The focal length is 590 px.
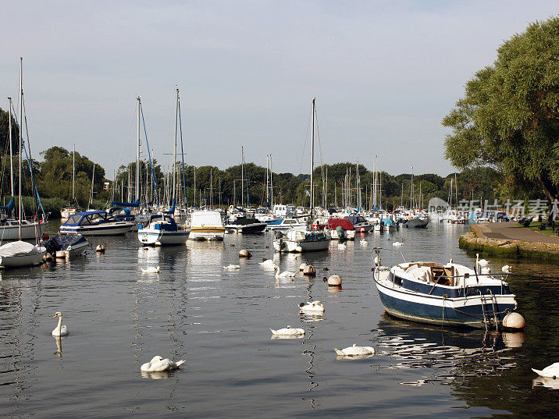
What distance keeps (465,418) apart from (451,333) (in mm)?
8109

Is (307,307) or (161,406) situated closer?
(161,406)

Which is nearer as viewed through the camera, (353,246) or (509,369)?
(509,369)

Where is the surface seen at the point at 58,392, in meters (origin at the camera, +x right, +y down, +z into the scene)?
(-5.50, 4.56, 14.82)

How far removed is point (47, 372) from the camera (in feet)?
54.0

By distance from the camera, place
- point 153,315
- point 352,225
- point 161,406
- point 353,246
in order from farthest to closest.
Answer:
point 352,225 > point 353,246 > point 153,315 > point 161,406

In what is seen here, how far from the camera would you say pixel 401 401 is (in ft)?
47.0

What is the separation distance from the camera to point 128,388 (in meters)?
15.1

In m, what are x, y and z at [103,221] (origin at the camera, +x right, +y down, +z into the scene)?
(-21.97, 1.46, 74.30)

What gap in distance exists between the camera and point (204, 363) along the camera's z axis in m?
17.5

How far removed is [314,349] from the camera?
18953 mm

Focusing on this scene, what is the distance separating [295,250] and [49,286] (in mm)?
24865

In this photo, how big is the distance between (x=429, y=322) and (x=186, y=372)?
992cm

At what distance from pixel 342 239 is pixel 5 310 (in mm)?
51483

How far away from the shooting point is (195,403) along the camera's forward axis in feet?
46.1

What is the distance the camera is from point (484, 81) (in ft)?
200

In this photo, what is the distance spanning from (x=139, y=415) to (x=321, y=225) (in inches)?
2196

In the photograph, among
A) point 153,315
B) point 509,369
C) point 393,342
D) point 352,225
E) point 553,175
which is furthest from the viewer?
point 352,225

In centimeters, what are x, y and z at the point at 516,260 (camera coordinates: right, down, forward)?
(1878, 402, 4664)

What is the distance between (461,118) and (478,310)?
150ft

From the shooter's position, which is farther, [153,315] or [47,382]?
[153,315]

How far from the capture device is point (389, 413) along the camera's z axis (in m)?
13.5

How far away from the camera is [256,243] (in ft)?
216
